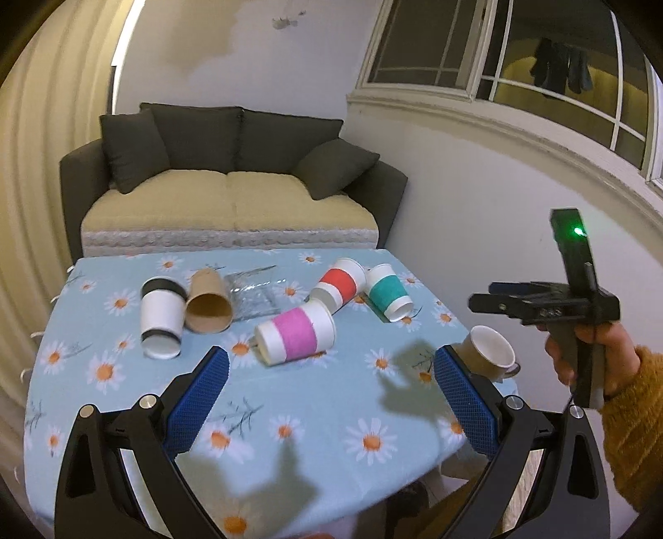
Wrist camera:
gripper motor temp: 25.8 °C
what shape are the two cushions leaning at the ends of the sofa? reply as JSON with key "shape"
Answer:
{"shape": "square"}
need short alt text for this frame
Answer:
Paper cups and a mug on a table with a blue daisy-print cloth, with a dark sofa behind and a hand holding a black device at right.
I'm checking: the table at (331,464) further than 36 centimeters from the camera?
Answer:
no
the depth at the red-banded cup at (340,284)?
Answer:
about 41.9 centimeters
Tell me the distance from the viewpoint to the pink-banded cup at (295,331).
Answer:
about 30.7 centimeters
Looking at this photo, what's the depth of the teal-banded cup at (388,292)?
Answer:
about 44.4 centimeters
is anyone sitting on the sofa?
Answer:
No, the sofa is empty.
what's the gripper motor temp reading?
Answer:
25.8 °C
